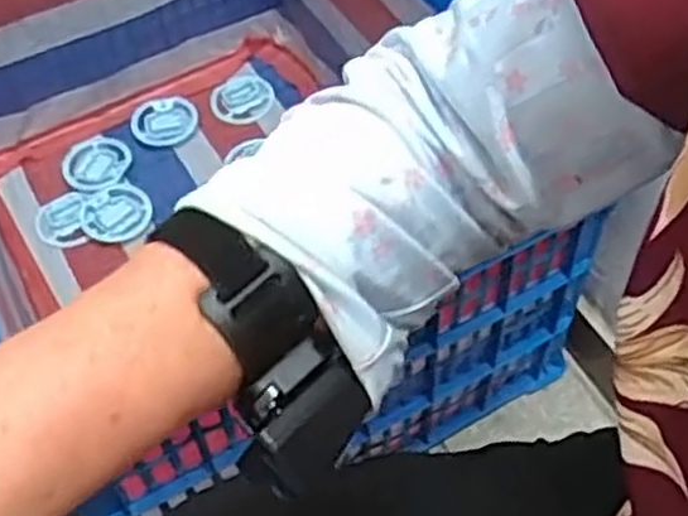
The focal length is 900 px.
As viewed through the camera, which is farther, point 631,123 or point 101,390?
point 631,123

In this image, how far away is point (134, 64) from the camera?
149.0 centimetres

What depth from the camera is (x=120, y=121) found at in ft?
5.043

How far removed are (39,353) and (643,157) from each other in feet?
0.751

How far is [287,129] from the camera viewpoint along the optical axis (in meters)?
0.358

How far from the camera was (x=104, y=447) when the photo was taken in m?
0.284

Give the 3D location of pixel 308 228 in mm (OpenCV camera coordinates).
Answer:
(-13, -11, 330)

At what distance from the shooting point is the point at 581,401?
1.206 meters

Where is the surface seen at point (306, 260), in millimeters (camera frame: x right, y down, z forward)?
(-14, 1, 322)

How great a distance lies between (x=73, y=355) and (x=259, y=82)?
1304mm

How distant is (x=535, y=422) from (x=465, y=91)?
37.24 inches

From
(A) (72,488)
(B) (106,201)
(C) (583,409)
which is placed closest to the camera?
(A) (72,488)

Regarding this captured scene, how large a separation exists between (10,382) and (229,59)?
1.345 m

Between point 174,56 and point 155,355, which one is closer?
point 155,355

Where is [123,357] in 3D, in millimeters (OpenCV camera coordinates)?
(-71, 32, 291)

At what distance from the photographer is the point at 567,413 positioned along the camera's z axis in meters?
1.202

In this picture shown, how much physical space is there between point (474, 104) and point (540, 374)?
3.091 feet

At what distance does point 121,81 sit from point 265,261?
4.136ft

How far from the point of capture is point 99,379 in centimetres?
28.6

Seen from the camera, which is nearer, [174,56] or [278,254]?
[278,254]

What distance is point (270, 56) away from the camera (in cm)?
158.0

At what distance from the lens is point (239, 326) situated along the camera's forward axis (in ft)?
1.023

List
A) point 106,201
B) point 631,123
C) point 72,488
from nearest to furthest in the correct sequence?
point 72,488 → point 631,123 → point 106,201
